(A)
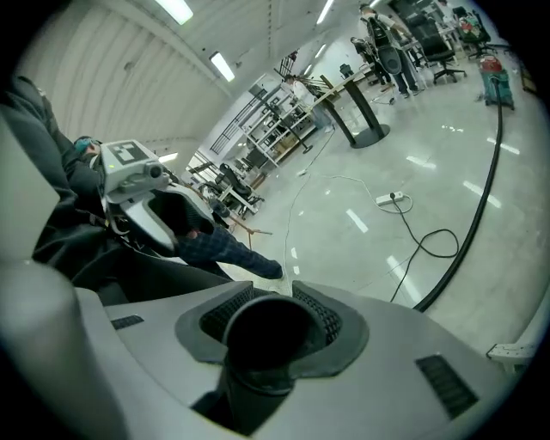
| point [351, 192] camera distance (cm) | 105 |
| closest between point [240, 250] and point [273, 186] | point [240, 250] |
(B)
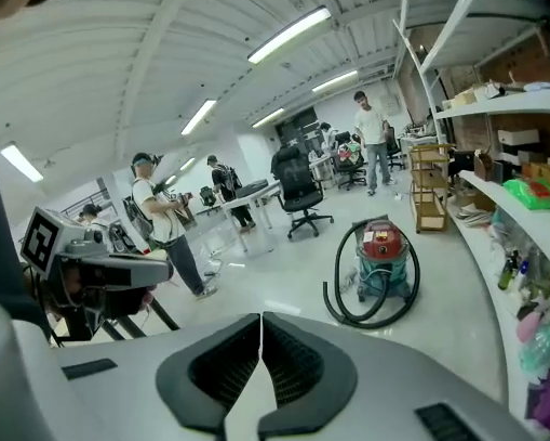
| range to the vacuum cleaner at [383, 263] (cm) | 84 |
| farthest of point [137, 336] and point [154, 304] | point [154, 304] |
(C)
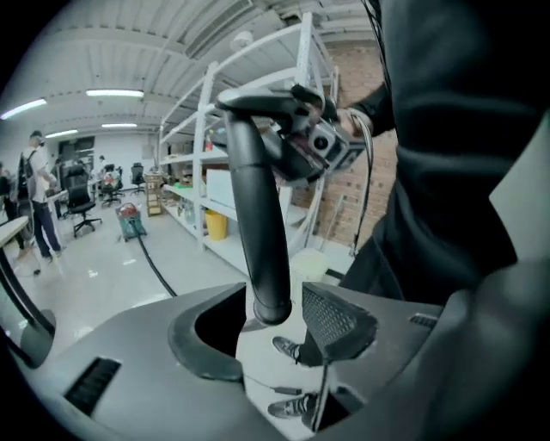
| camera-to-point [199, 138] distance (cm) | 99 |
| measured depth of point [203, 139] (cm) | 102 |
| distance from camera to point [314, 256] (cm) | 91 |
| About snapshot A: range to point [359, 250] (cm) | 71 |
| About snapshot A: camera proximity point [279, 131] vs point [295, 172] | point [295, 172] |
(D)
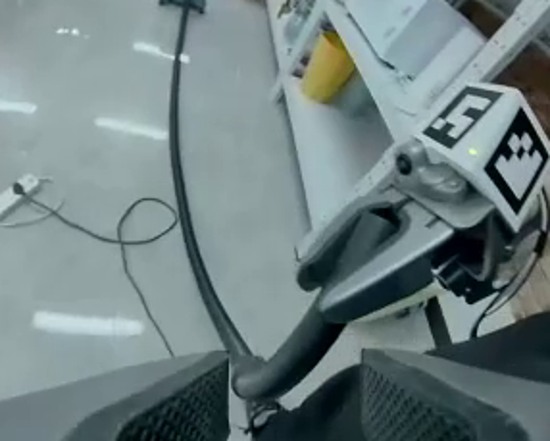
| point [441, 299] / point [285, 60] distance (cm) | 147 |
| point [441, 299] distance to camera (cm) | 110 |
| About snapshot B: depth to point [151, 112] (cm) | 234 |
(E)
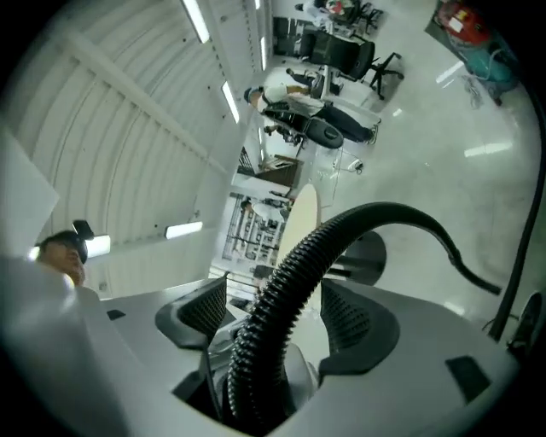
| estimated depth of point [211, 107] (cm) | 215 |
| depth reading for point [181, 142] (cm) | 187 |
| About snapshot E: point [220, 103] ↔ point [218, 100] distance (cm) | 12 |
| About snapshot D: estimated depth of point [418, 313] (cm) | 115 |
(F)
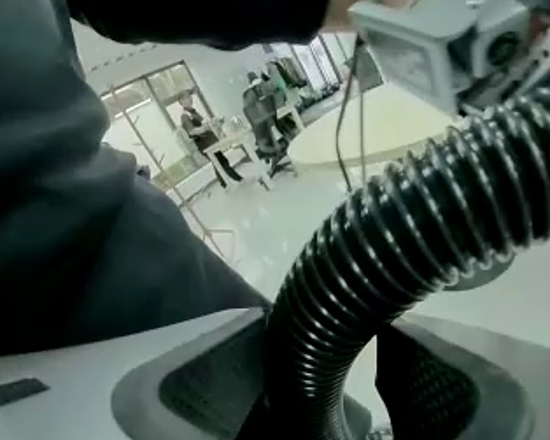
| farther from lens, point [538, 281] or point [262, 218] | point [262, 218] |
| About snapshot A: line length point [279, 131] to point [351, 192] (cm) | 384 |
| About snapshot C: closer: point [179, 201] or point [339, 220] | point [339, 220] |
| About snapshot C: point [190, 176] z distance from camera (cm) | 209 |
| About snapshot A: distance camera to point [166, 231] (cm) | 12 |
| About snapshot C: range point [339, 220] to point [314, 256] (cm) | 48 |
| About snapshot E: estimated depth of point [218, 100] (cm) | 225 |
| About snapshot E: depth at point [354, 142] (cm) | 194 |
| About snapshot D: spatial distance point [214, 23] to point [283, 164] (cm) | 138 |
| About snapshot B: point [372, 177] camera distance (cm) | 283 |
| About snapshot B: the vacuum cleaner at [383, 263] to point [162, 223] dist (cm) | 175 |
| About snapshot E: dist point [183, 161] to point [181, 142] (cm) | 39 |
